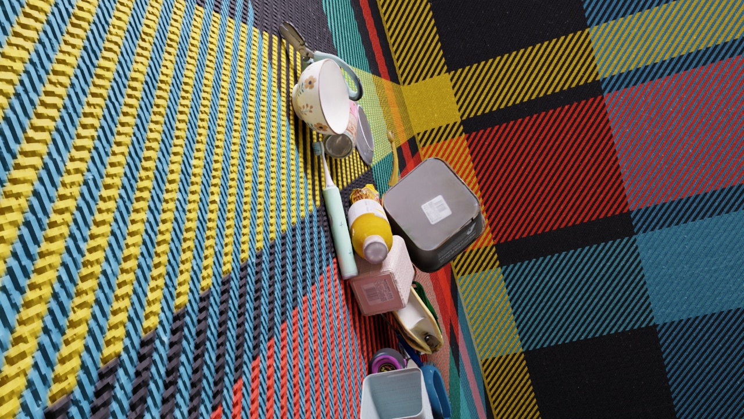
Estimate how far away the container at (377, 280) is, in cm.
89.6
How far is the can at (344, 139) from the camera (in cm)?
96.3
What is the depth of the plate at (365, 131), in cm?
126.4
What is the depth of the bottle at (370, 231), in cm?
87.2
